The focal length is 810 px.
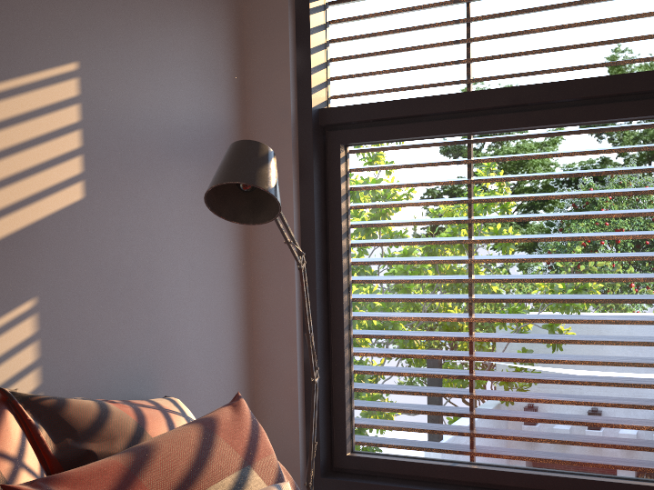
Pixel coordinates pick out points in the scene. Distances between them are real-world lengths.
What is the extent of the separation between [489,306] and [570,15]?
100 centimetres

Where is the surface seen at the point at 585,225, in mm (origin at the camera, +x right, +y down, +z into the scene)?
(856, -61, 2697)

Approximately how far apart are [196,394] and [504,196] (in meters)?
1.26

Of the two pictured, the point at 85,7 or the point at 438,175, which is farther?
the point at 438,175

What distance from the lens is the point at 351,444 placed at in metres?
3.07

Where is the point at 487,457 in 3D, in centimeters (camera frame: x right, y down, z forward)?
(58, 76, 283)

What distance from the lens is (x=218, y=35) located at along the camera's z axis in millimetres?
2921

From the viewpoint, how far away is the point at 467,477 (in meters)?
2.82

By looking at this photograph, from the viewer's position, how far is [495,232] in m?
2.83

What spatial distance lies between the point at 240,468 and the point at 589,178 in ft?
5.15

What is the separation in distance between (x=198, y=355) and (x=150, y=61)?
0.97 m

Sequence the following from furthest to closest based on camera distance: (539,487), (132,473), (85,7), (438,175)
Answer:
(438,175)
(539,487)
(85,7)
(132,473)

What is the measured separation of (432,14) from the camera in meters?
2.94

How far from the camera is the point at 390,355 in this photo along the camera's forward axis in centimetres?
300

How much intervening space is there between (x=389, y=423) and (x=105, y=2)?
1.74 meters

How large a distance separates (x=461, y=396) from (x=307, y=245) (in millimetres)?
793

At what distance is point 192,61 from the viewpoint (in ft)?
9.09

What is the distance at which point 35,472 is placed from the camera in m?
1.66

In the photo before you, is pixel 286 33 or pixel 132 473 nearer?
pixel 132 473

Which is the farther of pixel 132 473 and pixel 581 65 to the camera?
pixel 581 65

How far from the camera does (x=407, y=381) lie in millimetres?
2969

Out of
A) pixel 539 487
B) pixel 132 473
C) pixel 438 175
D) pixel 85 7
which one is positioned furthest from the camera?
pixel 438 175

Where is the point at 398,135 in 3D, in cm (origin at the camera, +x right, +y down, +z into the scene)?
(26, -39, 294)
